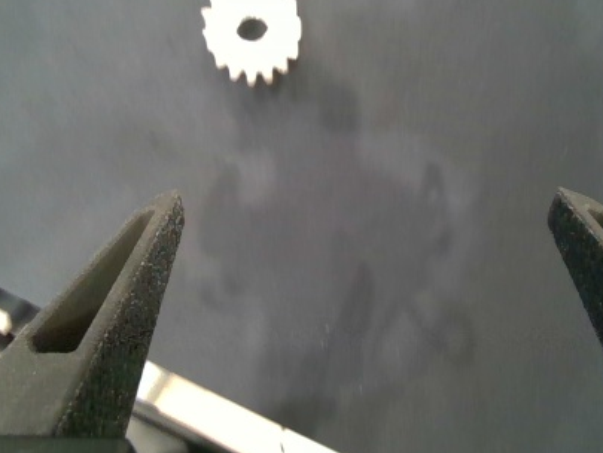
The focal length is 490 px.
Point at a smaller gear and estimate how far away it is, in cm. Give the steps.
Position in the image: (253, 26)
Edges: (202, 29), (299, 23)
Apparent size = √((299 − 202)² + (29 − 23)²) = 97 px
True size ≈ 4.2 cm
Distance from the camera = focal length × true size / apparent size = 490 × 4.2 / 97 = 21.2 cm
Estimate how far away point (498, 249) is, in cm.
26.2
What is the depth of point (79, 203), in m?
0.249
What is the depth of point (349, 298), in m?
0.268
